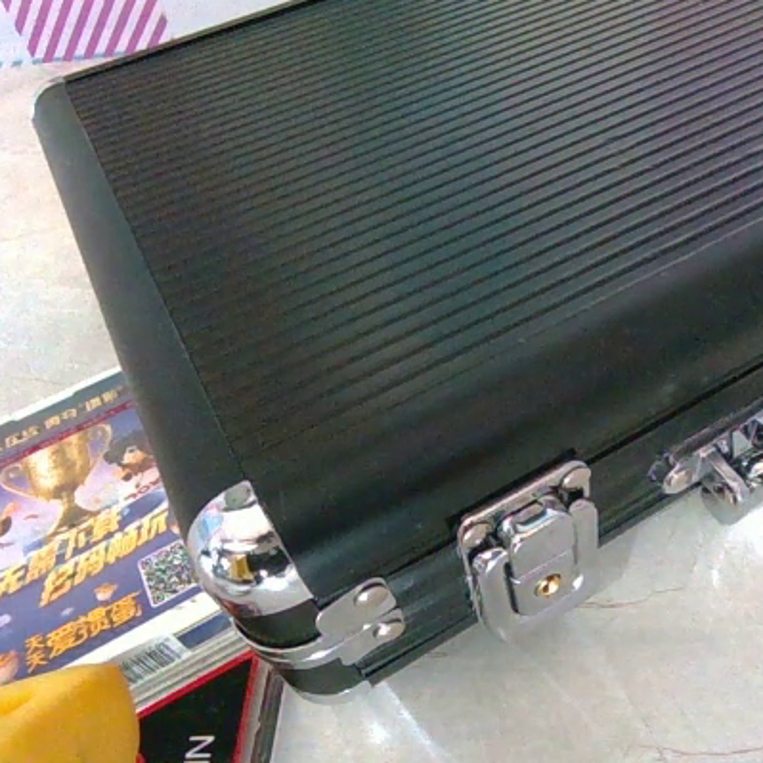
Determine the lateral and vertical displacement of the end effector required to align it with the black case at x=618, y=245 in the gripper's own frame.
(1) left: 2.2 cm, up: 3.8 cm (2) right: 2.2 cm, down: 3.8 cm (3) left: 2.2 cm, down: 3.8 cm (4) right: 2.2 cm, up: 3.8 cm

(4) right: 2.2 cm, up: 3.8 cm

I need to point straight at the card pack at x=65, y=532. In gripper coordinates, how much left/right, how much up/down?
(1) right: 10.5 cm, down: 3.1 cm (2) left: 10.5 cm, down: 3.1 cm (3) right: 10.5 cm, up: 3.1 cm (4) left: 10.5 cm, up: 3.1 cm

(2) left: 10.5 cm, down: 3.1 cm

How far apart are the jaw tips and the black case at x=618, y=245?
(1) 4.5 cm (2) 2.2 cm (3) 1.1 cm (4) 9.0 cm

(4) 9.0 cm

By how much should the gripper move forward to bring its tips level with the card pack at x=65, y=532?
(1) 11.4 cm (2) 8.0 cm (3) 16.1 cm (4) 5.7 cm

(2) 8.0 cm

